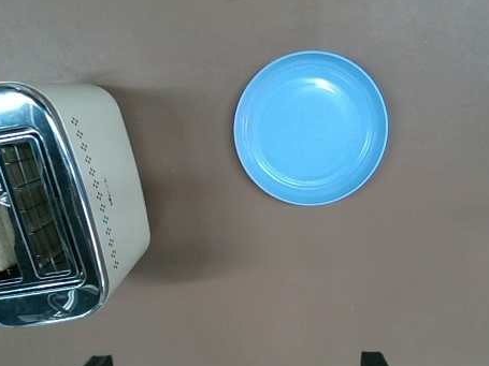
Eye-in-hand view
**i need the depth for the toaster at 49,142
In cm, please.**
Roughly 38.7 centimeters.

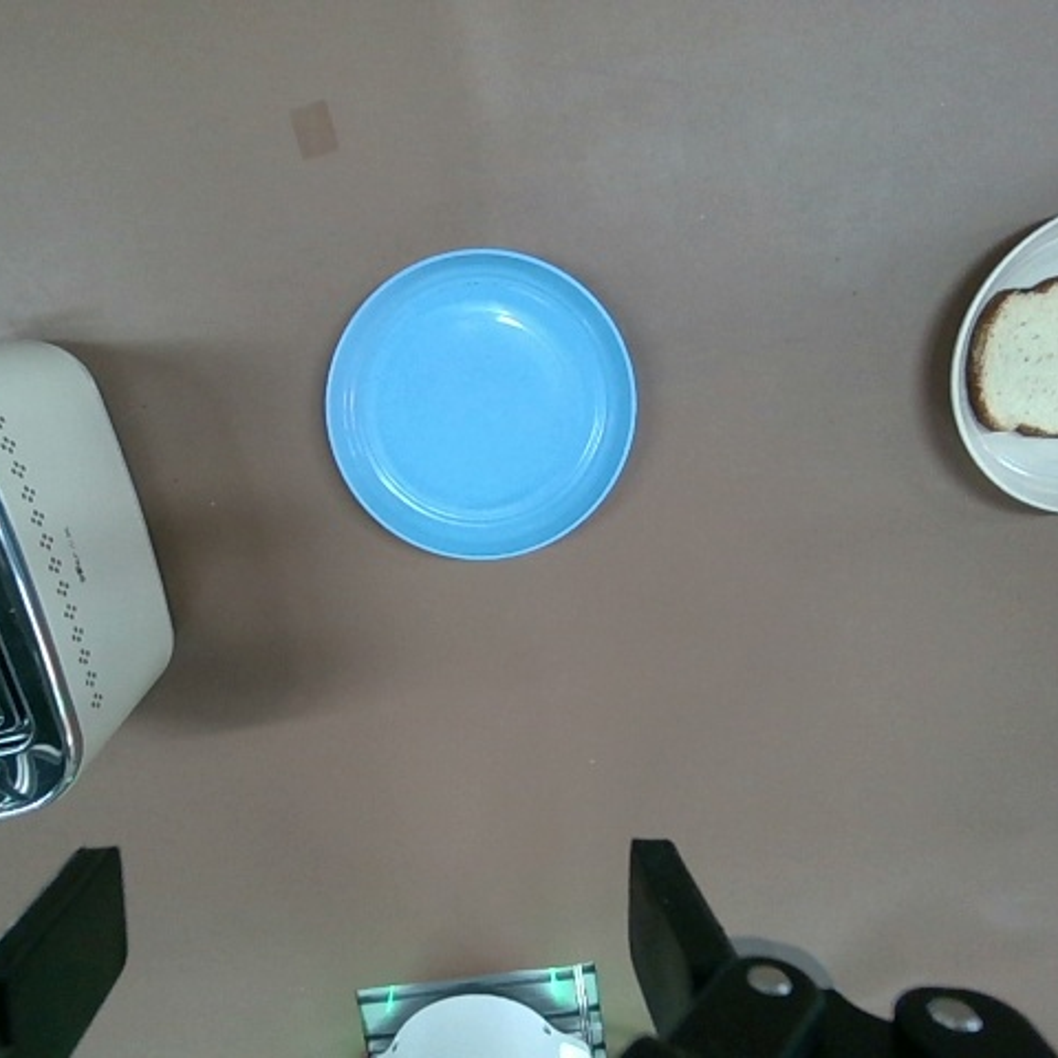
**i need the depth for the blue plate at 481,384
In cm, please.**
Roughly 55.6 centimeters.

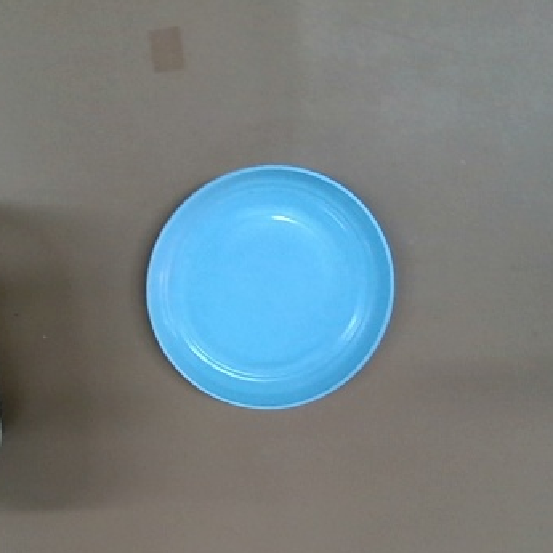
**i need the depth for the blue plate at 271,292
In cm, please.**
Roughly 51.3 centimeters.

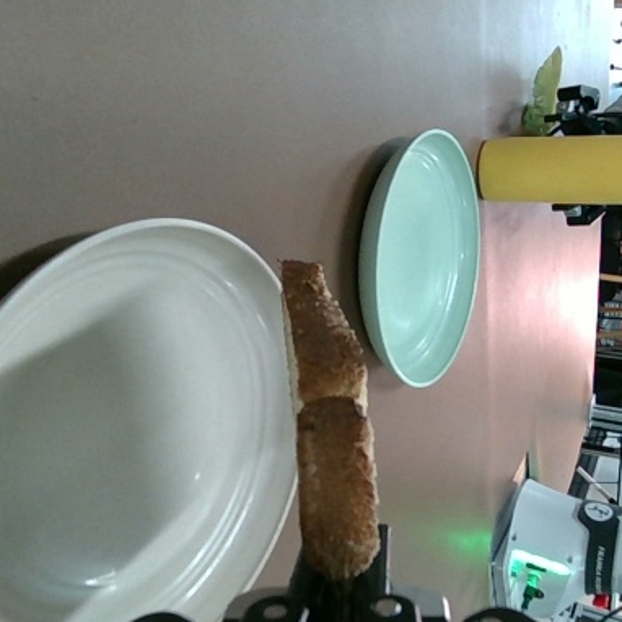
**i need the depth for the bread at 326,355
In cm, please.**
Roughly 15.6 centimeters.

